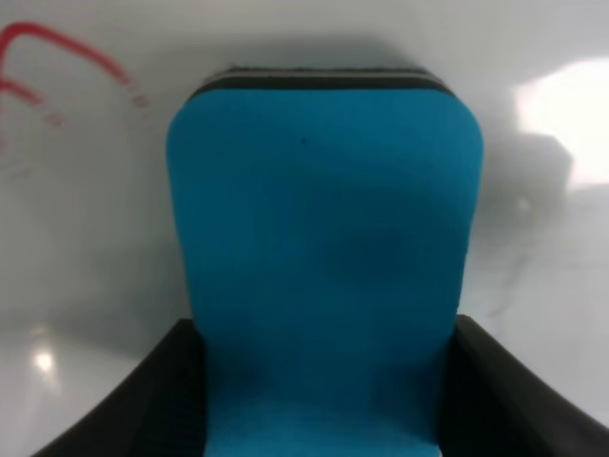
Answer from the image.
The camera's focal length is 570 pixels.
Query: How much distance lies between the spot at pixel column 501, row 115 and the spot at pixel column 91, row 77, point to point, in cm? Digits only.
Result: 9.2
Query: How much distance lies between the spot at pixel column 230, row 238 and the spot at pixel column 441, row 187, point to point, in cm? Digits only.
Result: 4.3
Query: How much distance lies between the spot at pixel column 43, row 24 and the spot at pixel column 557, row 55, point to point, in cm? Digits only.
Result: 11.0
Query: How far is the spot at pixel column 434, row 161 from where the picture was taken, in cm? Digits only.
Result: 10.8
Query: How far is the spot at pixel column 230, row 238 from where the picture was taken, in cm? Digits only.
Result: 11.6
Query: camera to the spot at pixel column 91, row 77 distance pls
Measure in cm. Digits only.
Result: 13.0
